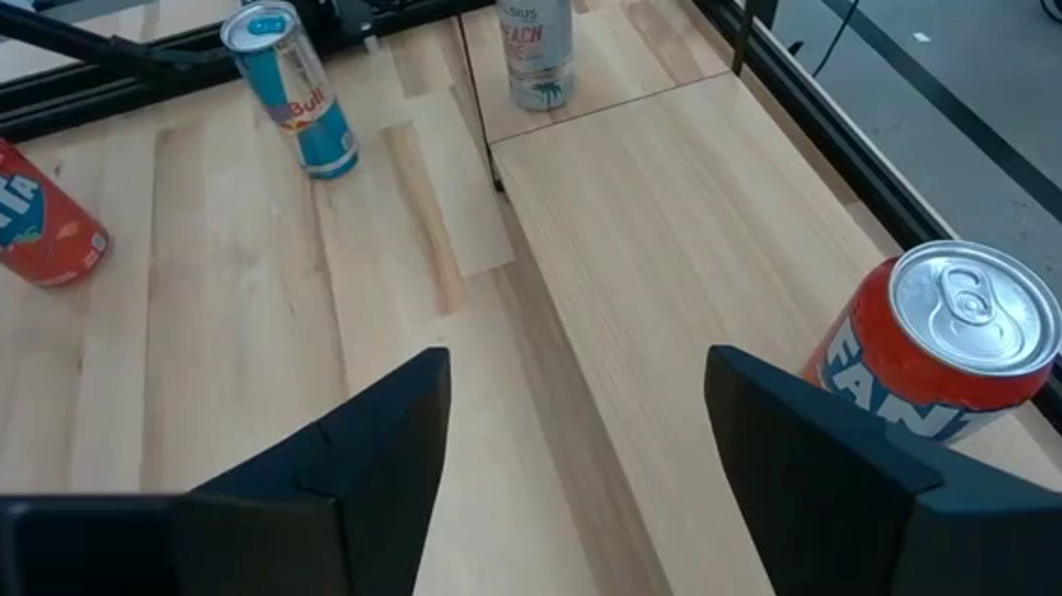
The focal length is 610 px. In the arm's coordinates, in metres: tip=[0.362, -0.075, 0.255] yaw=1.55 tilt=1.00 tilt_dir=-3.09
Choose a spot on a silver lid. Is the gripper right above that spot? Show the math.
Silver lid: pixel (973, 304)
Where the gripper would land: (604, 589)
Error right in the picture ≈ 0.137 m
Error up in the picture ≈ 0.064 m
Picture right, in the arm's axes = (cos(yaw), sin(yaw)) = (cos(1.55), sin(1.55)) = (0.021, 1.000)
Picture up, in the arm's axes = (-sin(yaw), cos(yaw)) = (-1.000, 0.021)
Move = error right × picture right + error up × picture up = 0.137 × (0.021, 1.000) + 0.064 × (-1.000, 0.021) = (-0.061, 0.138) m
Goal = tip + move = (0.362, -0.075) + (-0.061, 0.138) = (0.301, 0.063) m
Distance to move = √((-0.061)² + 0.138²) = 0.151 m
Lined up (within 0.02 m)? 0.151 ≥ 0.02, so no
